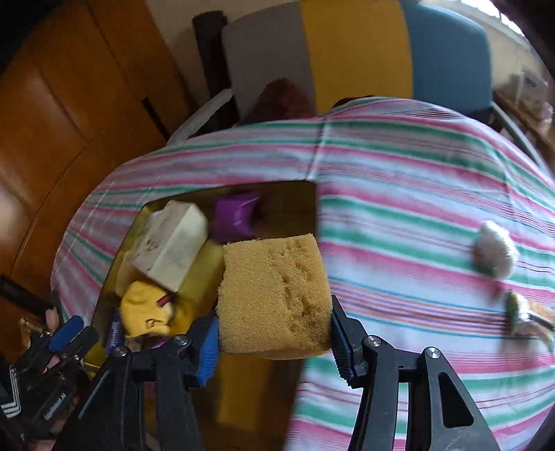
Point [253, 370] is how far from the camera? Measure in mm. 176 mm
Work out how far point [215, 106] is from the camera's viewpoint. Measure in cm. 71.8 cm
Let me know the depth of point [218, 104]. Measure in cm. 72.8 cm
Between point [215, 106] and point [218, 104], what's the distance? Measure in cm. 2.0 cm
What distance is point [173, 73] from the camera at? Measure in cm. 89.8 cm
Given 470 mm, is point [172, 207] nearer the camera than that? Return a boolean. True
